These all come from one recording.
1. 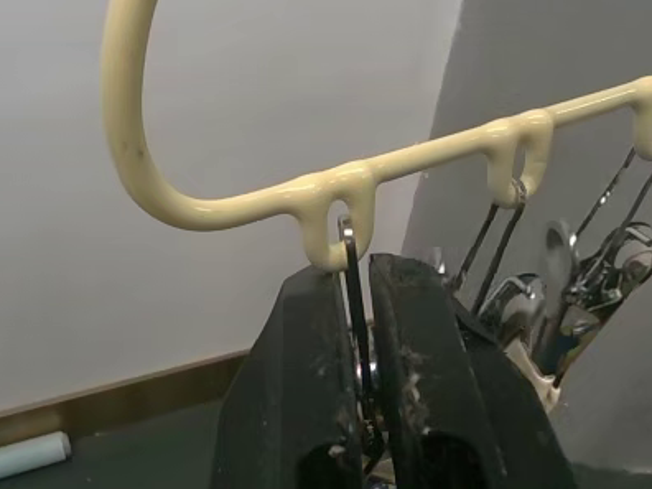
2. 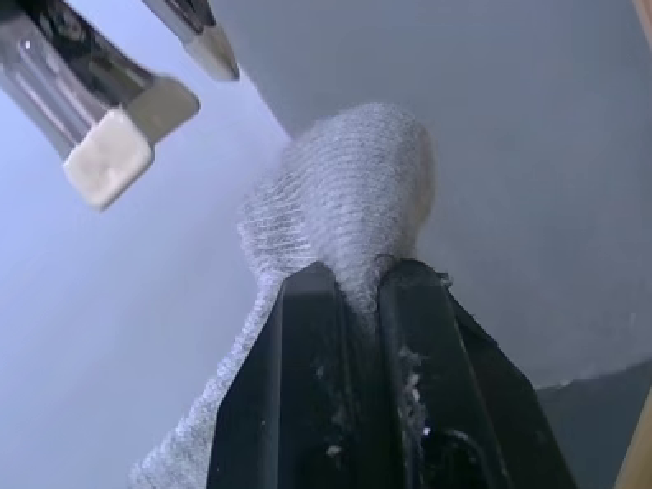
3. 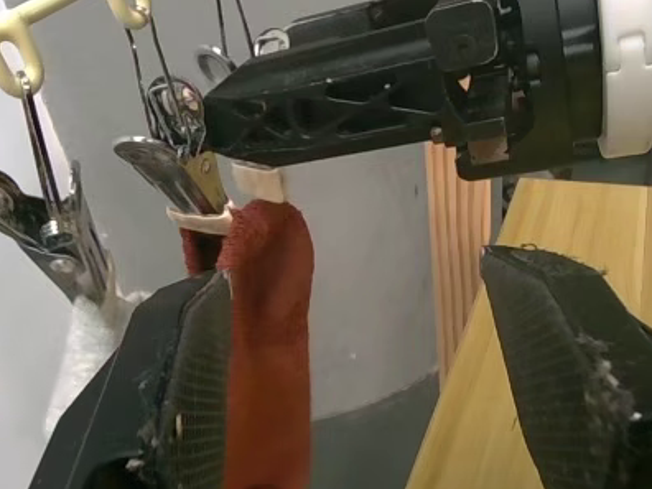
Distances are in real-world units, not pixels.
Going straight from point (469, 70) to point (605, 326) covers eight centimetres.
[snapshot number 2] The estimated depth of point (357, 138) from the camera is eleven centimetres.
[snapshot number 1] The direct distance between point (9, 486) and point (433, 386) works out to one hundred nine centimetres.
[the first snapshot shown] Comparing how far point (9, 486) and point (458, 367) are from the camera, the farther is point (9, 486).
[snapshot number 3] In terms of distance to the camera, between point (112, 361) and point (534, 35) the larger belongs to point (534, 35).
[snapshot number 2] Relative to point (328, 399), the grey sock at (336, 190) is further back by four centimetres.
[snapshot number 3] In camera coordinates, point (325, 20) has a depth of seventeen centimetres.
